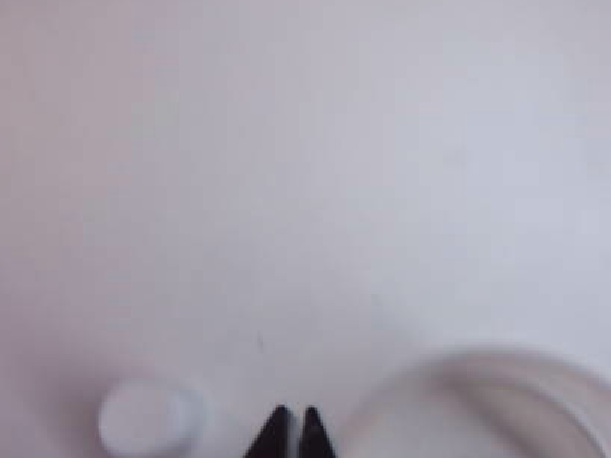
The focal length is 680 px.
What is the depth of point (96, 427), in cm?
35.0
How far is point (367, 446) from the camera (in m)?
0.339
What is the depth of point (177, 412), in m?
0.349
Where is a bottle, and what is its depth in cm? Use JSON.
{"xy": [147, 421], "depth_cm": 34.6}
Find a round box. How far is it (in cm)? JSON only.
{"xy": [527, 436], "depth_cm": 33.7}
